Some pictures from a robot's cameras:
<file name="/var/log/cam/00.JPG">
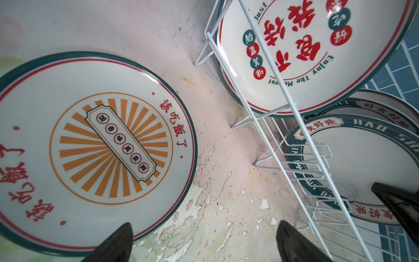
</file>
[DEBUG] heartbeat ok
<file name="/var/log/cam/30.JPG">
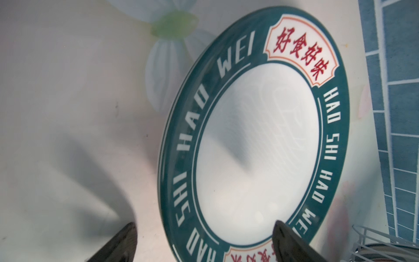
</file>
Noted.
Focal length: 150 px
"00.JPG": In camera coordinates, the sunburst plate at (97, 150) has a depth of 15 centimetres.
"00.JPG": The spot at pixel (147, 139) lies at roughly 18 centimetres from the camera.
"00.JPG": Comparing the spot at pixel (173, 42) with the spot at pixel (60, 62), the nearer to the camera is the spot at pixel (60, 62).
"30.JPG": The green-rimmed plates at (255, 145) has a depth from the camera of 12 centimetres.
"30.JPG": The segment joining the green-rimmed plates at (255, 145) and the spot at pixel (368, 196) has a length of 41 centimetres.
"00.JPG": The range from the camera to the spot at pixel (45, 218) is 12 centimetres.
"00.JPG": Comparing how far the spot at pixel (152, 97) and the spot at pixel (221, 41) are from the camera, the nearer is the spot at pixel (152, 97).
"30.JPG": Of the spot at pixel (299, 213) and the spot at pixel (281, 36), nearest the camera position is the spot at pixel (281, 36).
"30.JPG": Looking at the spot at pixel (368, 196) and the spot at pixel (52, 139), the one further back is the spot at pixel (368, 196).
